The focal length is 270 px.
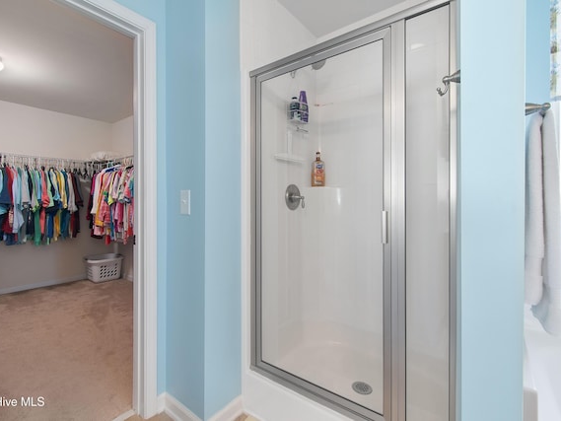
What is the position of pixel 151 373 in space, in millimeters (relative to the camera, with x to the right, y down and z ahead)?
(-685, 860, 1394)

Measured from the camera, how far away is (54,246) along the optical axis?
3.72 metres

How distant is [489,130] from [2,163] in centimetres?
462

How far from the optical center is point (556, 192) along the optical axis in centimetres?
80

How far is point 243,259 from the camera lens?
1526mm

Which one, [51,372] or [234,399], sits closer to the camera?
[234,399]

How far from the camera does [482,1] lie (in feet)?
1.63

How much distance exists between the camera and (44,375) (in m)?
1.71

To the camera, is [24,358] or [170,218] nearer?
[170,218]

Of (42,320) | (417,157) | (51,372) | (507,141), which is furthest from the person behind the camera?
(42,320)

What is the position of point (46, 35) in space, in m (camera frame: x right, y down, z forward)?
(-1.85, -1.39, 2.05)

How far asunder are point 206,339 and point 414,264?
1.02m

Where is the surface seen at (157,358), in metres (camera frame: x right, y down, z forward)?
(-0.67, 0.80, 1.44)

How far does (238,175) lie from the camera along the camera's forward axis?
4.94 ft

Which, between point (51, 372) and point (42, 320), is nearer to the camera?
point (51, 372)

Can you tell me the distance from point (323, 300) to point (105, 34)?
2648 millimetres

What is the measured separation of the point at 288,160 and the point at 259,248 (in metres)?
0.64

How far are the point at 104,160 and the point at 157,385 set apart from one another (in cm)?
326

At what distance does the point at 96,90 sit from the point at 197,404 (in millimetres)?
3420

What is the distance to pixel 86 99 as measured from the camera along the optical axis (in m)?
3.30

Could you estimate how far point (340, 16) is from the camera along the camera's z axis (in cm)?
201

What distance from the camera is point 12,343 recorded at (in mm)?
2100

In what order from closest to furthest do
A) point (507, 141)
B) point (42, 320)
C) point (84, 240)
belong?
point (507, 141)
point (42, 320)
point (84, 240)
